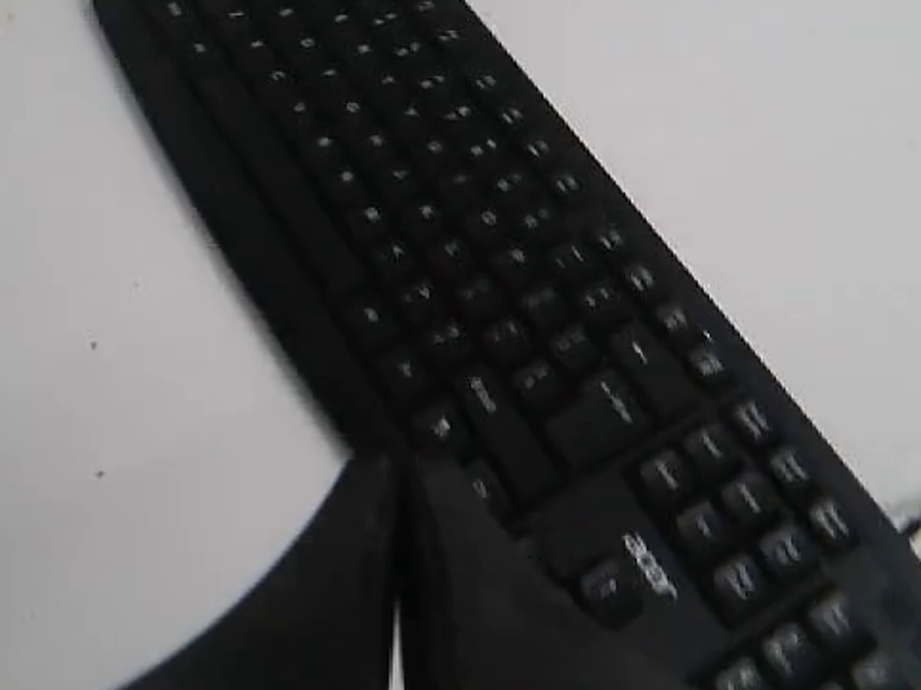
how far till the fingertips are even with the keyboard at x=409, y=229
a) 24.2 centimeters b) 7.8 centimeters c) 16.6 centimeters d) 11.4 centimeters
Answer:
a
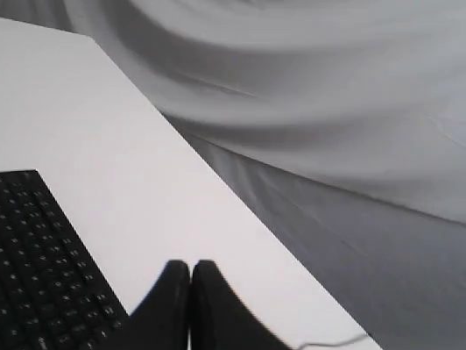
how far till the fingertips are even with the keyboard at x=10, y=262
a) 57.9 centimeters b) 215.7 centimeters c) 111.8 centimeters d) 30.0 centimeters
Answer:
d
